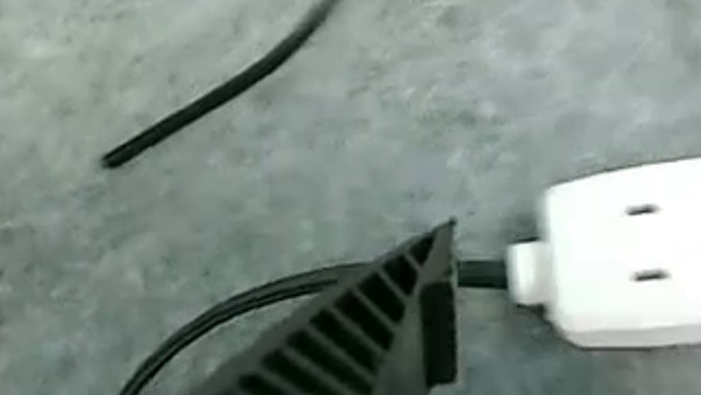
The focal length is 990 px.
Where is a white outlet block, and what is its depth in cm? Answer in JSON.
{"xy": [688, 249], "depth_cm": 17.3}
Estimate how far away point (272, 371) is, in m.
0.100
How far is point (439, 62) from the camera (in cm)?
21.9
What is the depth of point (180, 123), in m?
0.231
